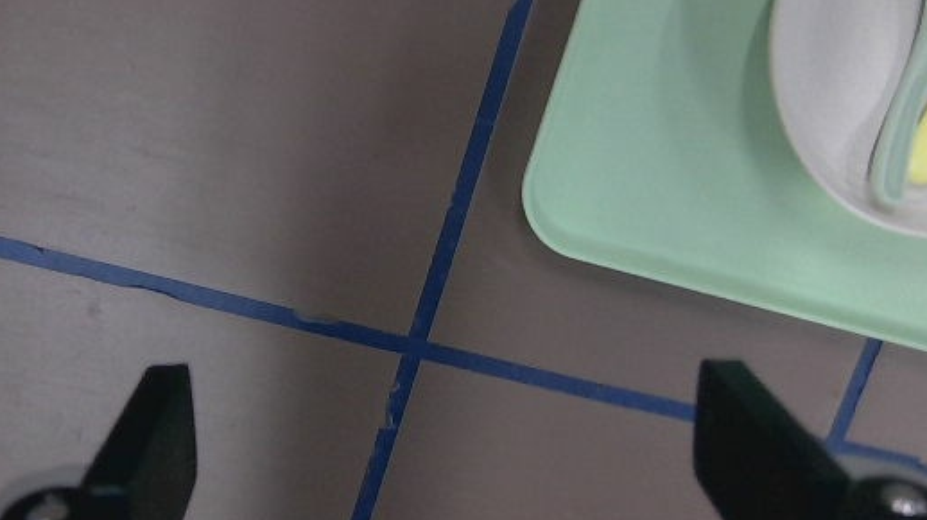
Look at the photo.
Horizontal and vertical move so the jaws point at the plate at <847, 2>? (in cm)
right by 20.6 centimetres; up by 7.2 centimetres
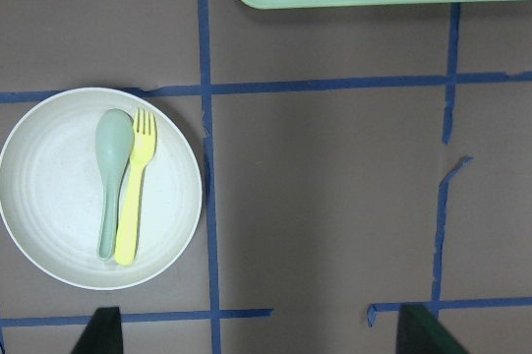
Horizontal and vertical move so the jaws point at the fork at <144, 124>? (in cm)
left by 9.6 centimetres; up by 5.7 centimetres
